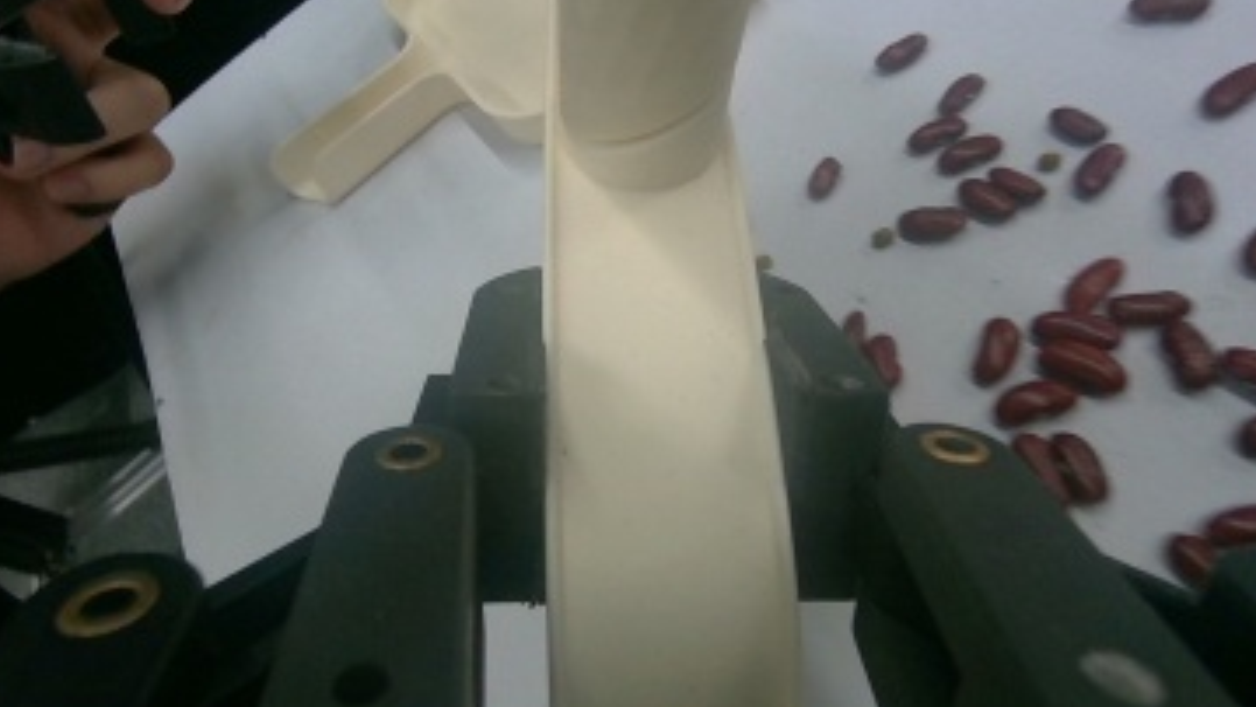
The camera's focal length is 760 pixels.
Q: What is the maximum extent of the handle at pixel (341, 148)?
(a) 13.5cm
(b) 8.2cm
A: (b)
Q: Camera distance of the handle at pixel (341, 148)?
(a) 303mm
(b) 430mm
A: (a)
